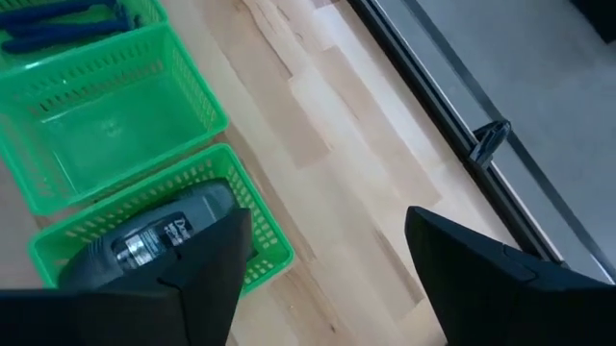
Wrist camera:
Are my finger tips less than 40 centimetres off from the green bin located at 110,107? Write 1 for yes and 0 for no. 1
